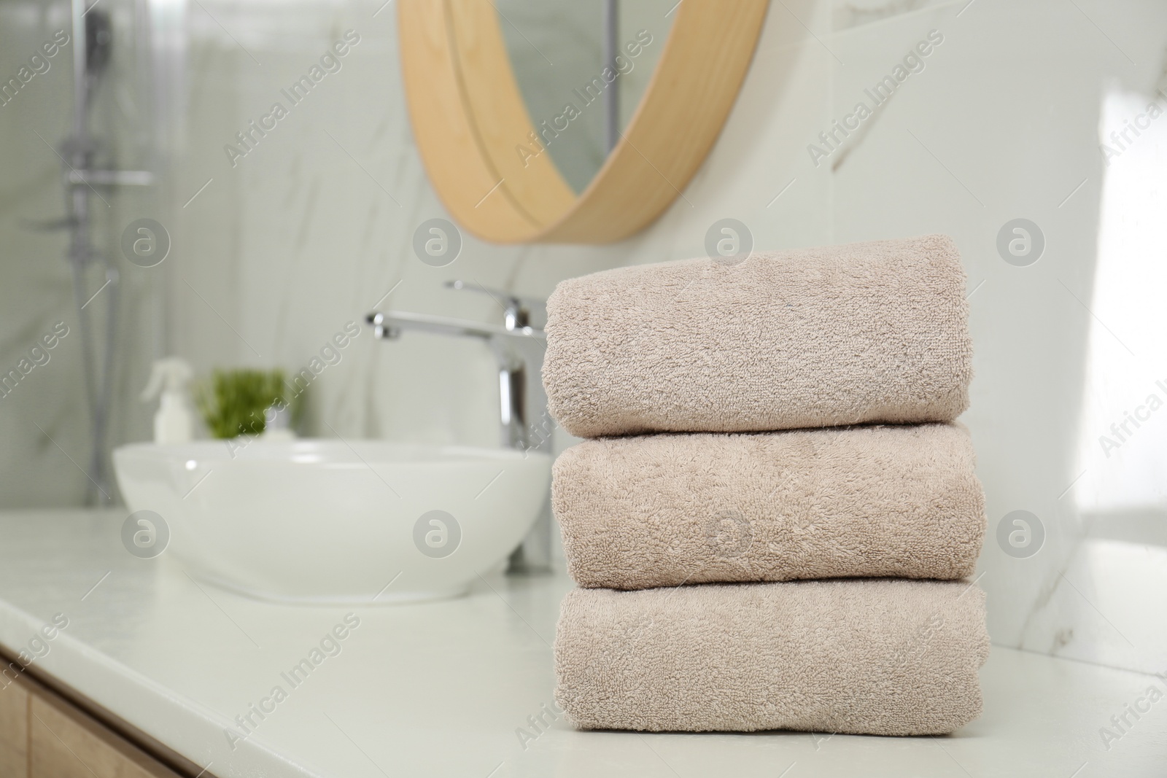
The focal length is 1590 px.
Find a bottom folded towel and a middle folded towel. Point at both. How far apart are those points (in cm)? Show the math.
Bottom folded towel: pixel (773, 655), depth ≈ 93.0 cm
Middle folded towel: pixel (769, 507), depth ≈ 92.9 cm
Gap across the image ≈ 8.7 cm
Depth gap = 93.0 − 92.9 = 0.1 cm
Straight-line distance = √(gap across the image² + depth gap²) = √(8.7² + 0.1²) = 8.7 cm
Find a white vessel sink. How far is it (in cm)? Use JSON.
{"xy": [338, 512], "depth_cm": 132.3}
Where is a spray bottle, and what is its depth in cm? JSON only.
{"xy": [172, 400], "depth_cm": 213.6}
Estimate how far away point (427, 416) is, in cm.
192.8
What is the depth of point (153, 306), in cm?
264.2
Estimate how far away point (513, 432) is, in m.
1.607
